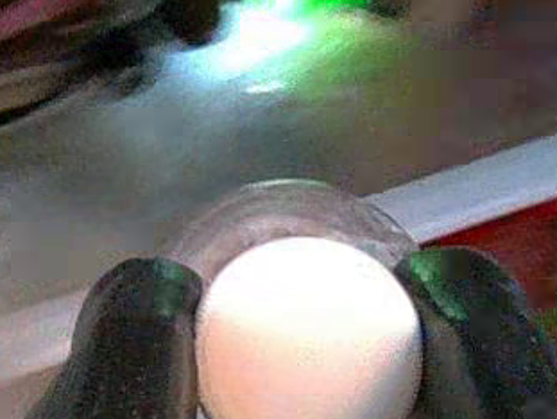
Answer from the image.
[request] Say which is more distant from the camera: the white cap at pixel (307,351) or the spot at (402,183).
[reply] The spot at (402,183)
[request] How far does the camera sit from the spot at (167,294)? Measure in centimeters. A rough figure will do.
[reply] About 9 centimeters
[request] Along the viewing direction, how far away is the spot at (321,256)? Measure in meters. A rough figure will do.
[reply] About 0.09 meters
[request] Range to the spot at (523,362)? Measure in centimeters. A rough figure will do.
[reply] About 7 centimeters
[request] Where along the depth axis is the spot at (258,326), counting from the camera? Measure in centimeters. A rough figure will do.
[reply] About 9 centimeters
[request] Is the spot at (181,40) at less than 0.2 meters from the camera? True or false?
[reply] False
